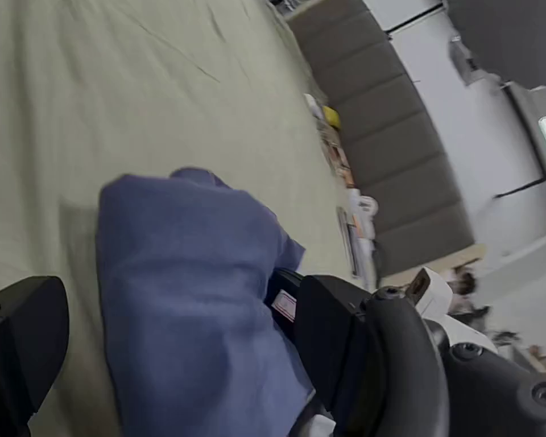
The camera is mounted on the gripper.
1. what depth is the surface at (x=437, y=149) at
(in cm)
102 cm
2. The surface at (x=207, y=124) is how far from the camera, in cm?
29 cm
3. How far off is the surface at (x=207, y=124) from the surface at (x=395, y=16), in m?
7.59 m
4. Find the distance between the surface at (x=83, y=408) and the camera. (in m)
0.11 m
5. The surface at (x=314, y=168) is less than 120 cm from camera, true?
yes
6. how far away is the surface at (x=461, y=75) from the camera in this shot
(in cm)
554 cm
